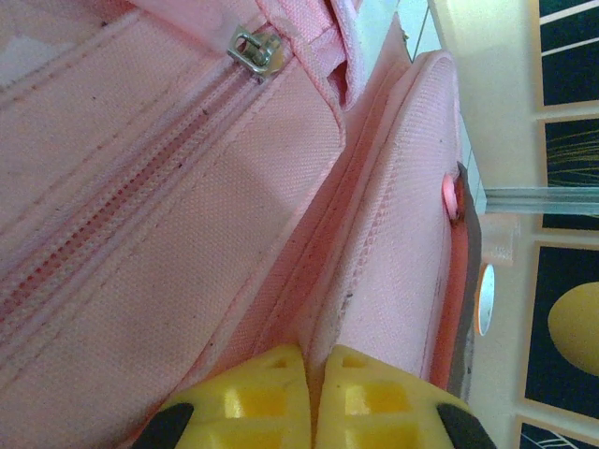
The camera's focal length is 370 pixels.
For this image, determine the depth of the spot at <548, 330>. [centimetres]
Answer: Roughly 70.9 centimetres from the viewpoint.
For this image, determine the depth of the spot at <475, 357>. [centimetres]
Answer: Roughly 74.4 centimetres from the viewpoint.
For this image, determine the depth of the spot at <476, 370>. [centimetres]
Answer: Roughly 73.4 centimetres from the viewpoint.
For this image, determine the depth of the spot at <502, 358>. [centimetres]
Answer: Roughly 72.4 centimetres from the viewpoint.
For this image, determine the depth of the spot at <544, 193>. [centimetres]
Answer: Roughly 79.0 centimetres from the viewpoint.
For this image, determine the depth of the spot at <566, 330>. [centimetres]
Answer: Roughly 69.6 centimetres from the viewpoint.
